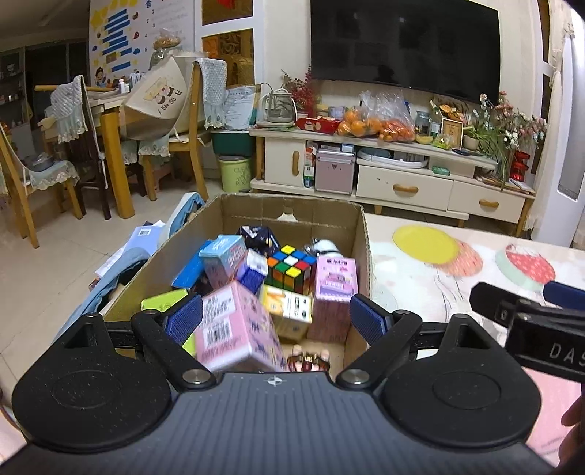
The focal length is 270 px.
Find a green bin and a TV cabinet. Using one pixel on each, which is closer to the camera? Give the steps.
Green bin: pixel (234, 172), depth ≈ 155.6 cm
TV cabinet: pixel (402, 183), depth ≈ 127.0 cm
Comparison: 127.0 < 155.6
Closer: TV cabinet
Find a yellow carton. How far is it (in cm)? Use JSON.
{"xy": [289, 311], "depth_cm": 23.2}
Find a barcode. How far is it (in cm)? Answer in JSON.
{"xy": [217, 334], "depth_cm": 15.7}
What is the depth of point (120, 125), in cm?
117.6
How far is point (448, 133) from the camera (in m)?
1.186
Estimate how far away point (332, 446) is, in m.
0.040
